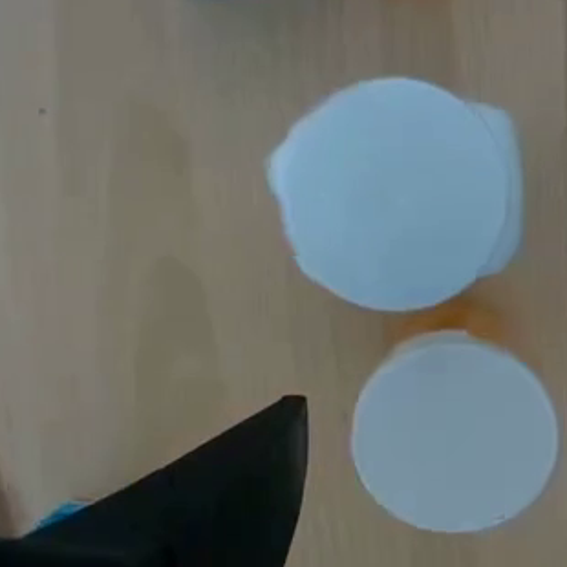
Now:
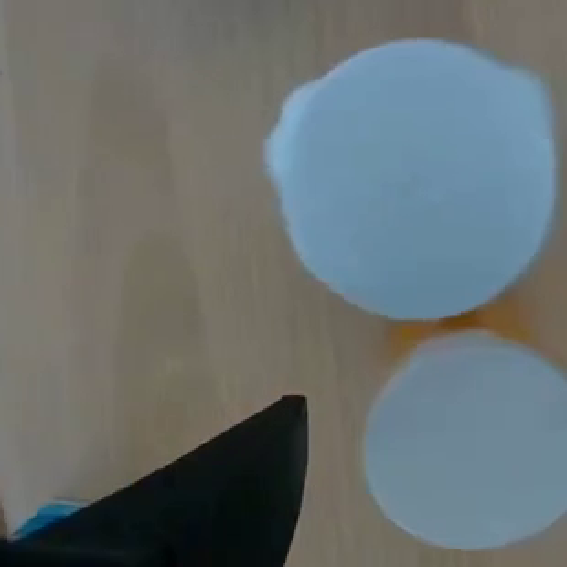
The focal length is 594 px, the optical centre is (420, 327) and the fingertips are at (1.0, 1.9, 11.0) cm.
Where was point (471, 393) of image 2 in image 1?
[448, 384]
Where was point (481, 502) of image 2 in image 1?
[460, 484]
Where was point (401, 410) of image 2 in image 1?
[386, 399]
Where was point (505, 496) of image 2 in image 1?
[481, 480]
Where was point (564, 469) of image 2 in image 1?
[534, 456]
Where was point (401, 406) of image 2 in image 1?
[386, 396]
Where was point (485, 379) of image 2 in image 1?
[460, 372]
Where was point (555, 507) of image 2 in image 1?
[528, 488]
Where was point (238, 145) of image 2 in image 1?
[249, 169]
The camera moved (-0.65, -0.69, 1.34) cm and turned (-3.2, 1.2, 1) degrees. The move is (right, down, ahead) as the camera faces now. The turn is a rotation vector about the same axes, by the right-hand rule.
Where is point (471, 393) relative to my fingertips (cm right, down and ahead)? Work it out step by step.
In image 1: (448, 384)
Lens distortion: small
With the camera's turn undone = (448, 384) rotated by (3.2, -1.2, -1) degrees = (436, 350)
Disparity in y = 350 − 393 = -43 px
Pixels from centre = 350 − 327 = 23 px
Depth = (focal length × move down − pixels from centre × move ahead) ÷ disparity = (594 × (-0.69) − 23 × 1.34) ÷ (-43) = (-409.86 − 30.82) ÷ (-43) = -440.68 ÷ (-43) = 10.2 cm
Right of the camera = (x − centre x) × depth ÷ focal length = (471 − 420) × 10.2 ÷ 594 = 0.9 cm
Down from the camera = (y − centre y) × depth ÷ focal length = (393 − 327) × 10.2 ÷ 594 = 1.1 cm
From the fingertips = (right, down, depth) − fingertips = (0.9, 1.1, 10.2) − (1.0, 1.9, 11.0) = (-0.1, -0.8, -0.8) cm
Between the fingers? yes
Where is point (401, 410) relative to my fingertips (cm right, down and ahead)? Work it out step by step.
In image 1: (386, 399)
Lens distortion: small
With the camera's turn undone = (386, 399) rotated by (3.2, -1.2, -1) degrees = (375, 366)
Disparity in y = 366 − 410 = -44 px
Pixels from centre = 366 − 327 = 39 px
Depth = (focal length × move down − pixels from centre × move ahead) ÷ disparity = (594 × (-0.69) − 39 × 1.34) ÷ (-44) = (-409.86 − 52.26) ÷ (-44) = -462.12 ÷ (-44) = 10.5 cm
Right of the camera = (x − centre x) × depth ÷ focal length = (401 − 420) × 10.5 ÷ 594 = -0.3 cm
Down from the camera = (y − centre y) × depth ÷ focal length = (410 − 327) × 10.5 ÷ 594 = 1.5 cm
From the fingertips = (right, down, depth) − fingertips = (-0.3, 1.5, 10.5) − (1.0, 1.9, 11.0) = (-1.3, -0.4, -0.5) cm
Between the fingers? yes
